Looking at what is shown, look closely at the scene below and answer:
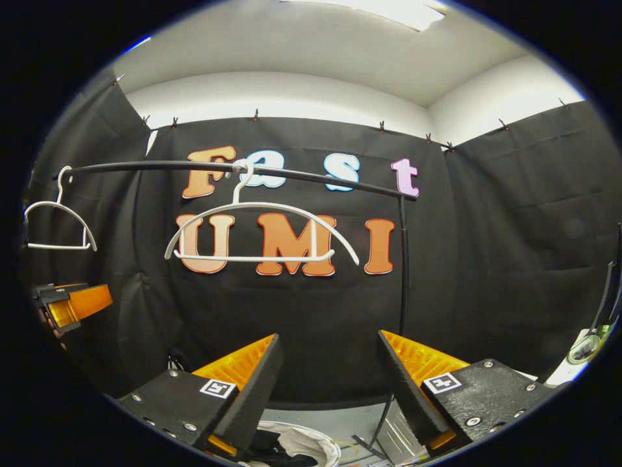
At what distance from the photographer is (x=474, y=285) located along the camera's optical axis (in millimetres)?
918

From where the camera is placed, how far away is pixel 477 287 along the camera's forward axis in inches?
35.13

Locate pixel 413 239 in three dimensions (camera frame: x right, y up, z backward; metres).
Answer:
(0.579, -0.037, -1.066)

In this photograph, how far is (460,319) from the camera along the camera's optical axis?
0.937m

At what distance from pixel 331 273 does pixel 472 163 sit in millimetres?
1262

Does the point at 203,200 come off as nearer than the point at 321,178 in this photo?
No

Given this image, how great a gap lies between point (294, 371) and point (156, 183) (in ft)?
4.478

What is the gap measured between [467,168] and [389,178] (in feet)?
2.076

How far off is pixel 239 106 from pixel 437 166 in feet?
5.578

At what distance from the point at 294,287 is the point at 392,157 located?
1.045 metres

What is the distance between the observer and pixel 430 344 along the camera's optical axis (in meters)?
0.957

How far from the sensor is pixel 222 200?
3.201ft

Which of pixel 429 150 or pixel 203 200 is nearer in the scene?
pixel 203 200

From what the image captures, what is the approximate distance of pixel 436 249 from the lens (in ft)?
3.533

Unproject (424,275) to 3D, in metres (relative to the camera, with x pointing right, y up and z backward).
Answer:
(0.650, -0.275, -1.035)

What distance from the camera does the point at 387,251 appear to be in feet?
3.382

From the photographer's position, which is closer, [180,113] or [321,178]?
[321,178]

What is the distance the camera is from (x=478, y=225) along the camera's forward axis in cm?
96.4

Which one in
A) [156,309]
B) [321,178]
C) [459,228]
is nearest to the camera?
[321,178]

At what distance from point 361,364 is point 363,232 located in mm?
828

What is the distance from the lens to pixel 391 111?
5.834 feet

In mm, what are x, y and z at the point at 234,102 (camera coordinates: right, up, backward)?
(-702, 1324, -1412)

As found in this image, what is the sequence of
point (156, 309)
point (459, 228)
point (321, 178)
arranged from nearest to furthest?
point (321, 178)
point (156, 309)
point (459, 228)
